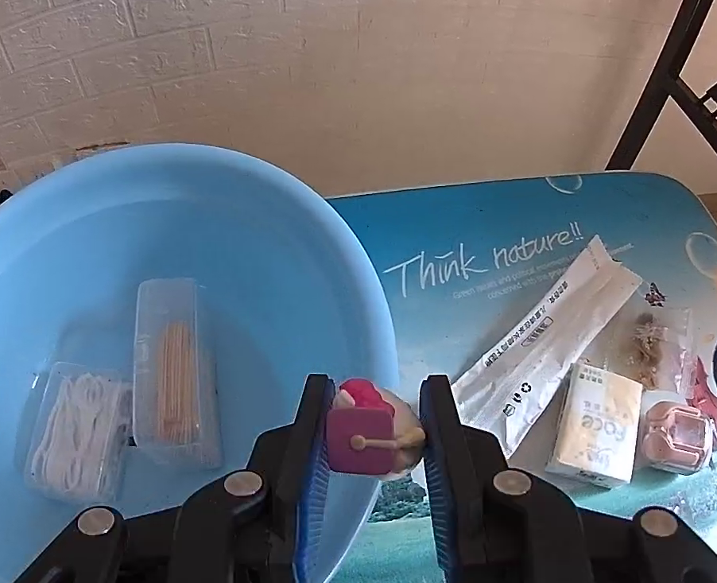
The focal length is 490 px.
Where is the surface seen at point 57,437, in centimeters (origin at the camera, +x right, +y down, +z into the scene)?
(-16.7, 8.3, 22.6)

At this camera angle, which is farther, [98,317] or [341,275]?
[98,317]

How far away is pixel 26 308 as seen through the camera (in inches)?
9.58

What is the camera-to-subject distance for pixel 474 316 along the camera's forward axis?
0.299m

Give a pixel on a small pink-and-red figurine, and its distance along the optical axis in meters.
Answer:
(370, 429), 0.100 meters

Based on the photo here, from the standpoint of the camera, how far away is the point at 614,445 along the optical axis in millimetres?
228

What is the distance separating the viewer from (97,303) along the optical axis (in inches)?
10.79

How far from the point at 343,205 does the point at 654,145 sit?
0.841m

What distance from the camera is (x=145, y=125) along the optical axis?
25.39 inches

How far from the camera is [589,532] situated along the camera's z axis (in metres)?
0.069

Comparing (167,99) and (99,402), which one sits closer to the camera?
(99,402)

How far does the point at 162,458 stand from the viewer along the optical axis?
8.34 inches

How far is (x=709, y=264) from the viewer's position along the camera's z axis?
0.327 metres

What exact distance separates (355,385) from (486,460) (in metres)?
0.034

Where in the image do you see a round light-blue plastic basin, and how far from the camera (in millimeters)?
(5, 283), 229 millimeters

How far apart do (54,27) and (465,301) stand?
1.977ft

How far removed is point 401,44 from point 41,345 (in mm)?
576

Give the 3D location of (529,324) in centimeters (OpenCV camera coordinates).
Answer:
(10.4, 2.1, 28.6)

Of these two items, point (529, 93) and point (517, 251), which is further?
point (529, 93)
